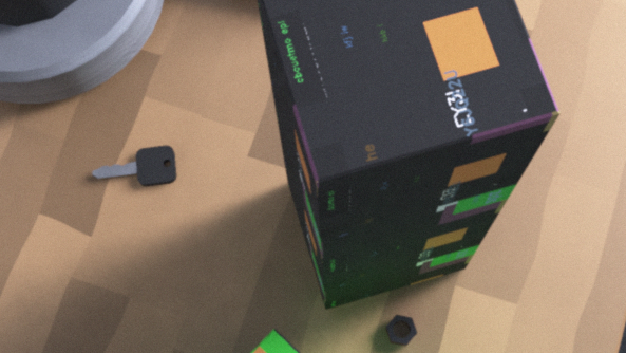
the box located at column 400, row 105 camera range: 263 mm
the surface at column 488, row 6 camera range: 271 mm
the key located at column 145, row 167 camera range: 470 mm
the nut located at column 401, row 320 camera range: 441 mm
the surface at column 506, row 128 camera range: 260 mm
